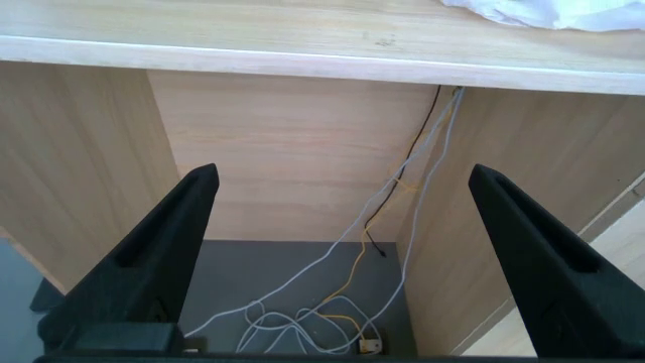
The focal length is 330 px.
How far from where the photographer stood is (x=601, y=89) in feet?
0.954

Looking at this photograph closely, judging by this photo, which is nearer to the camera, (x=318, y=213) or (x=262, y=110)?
(x=262, y=110)

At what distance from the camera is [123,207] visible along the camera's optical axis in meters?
0.701

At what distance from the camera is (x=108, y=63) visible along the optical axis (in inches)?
10.66

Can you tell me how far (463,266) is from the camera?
785mm

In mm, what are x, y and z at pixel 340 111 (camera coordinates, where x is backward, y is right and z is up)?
(-853, 57, 201)

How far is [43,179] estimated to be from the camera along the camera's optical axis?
504 mm

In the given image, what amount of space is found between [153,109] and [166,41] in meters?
0.612

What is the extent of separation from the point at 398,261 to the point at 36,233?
1.028 m

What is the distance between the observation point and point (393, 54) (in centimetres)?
27.3

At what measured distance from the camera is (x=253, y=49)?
267 mm

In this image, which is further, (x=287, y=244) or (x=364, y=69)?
(x=287, y=244)

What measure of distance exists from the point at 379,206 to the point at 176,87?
703 mm

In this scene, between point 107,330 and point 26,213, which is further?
point 26,213

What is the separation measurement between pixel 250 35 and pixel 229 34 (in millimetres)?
18

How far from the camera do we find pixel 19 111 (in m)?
0.453

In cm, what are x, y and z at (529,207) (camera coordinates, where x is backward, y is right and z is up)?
(-10.6, 6.8, -0.6)

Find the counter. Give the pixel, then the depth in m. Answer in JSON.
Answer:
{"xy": [302, 41], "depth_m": 0.278}
